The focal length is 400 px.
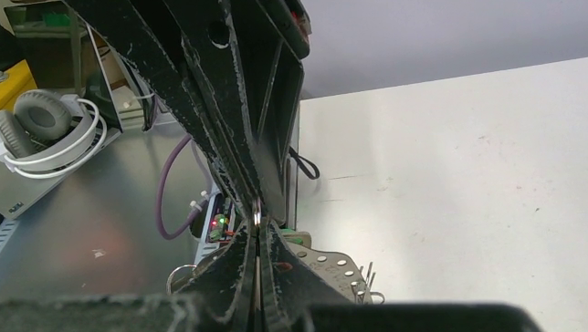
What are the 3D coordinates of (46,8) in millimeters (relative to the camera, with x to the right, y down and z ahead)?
(-456, -290, 695)

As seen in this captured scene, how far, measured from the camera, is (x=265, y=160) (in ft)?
0.55

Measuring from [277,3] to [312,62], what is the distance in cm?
56.5

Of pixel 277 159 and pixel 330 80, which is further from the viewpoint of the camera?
pixel 330 80

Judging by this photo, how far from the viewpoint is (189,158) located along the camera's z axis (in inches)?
25.45

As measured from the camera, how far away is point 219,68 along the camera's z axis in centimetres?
14.0

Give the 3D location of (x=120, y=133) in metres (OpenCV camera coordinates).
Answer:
(-0.334, -0.063, 0.736)

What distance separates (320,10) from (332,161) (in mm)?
259

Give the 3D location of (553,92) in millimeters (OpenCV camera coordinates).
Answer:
(369, -104, 594)

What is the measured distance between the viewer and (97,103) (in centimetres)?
72.5

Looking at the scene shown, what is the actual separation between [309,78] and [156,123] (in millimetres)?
305

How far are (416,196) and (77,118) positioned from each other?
2.097 feet

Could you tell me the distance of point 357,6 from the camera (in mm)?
647

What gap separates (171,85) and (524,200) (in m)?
0.45

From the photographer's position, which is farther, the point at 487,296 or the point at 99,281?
the point at 99,281

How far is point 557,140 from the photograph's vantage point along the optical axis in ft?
1.72

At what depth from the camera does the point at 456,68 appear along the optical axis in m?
0.71

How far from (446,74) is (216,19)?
2.193 ft

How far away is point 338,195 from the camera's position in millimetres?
523

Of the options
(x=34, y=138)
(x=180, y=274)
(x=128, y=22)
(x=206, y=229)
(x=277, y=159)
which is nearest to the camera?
(x=128, y=22)

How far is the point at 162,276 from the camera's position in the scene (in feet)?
1.56

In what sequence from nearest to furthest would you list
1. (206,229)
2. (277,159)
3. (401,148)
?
(277,159)
(206,229)
(401,148)

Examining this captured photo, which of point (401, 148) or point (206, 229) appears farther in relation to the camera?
point (401, 148)
